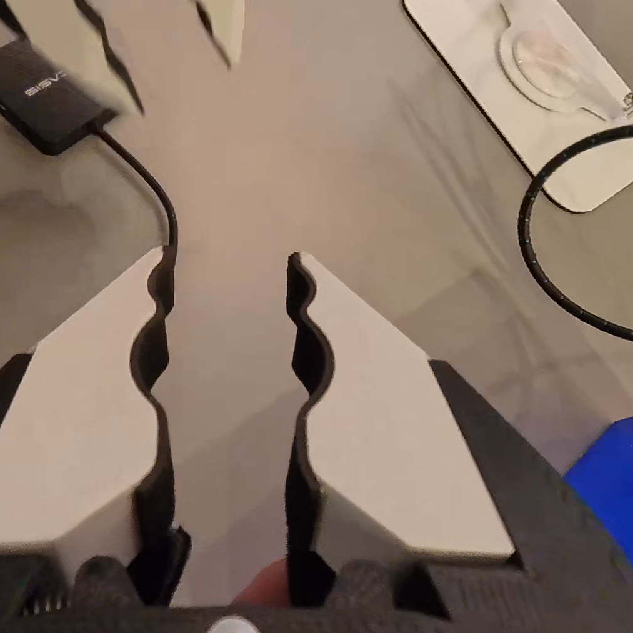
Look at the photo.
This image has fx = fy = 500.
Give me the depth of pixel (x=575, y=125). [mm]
437
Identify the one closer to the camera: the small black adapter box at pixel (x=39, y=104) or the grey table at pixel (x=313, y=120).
small black adapter box
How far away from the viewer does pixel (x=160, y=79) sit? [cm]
28.9
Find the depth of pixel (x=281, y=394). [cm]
26.3
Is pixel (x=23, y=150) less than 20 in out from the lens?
Yes.
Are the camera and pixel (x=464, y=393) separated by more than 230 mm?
No.
